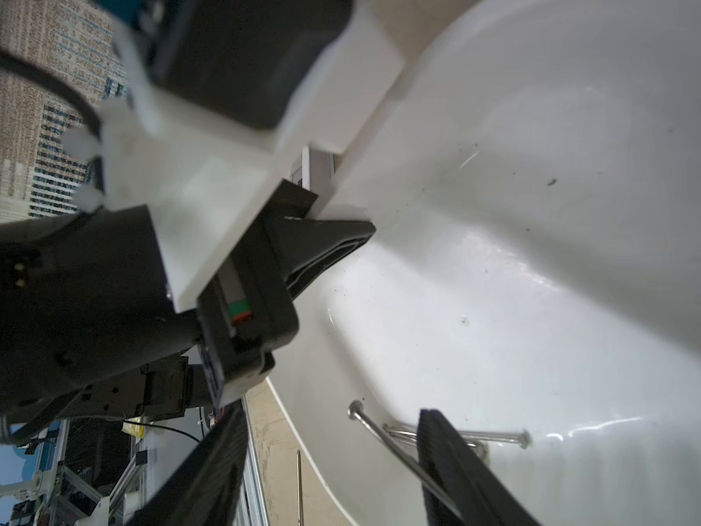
At what distance from the camera does pixel (320,119) appear? Measure in cm.
=> around 7.0 centimetres
Pixel (617,110) and pixel (519,184): which of them is farther from the lens?
=> pixel (519,184)
For this image, determine the depth of pixel (542,371). Measure in cm.
=> around 16.0 centimetres
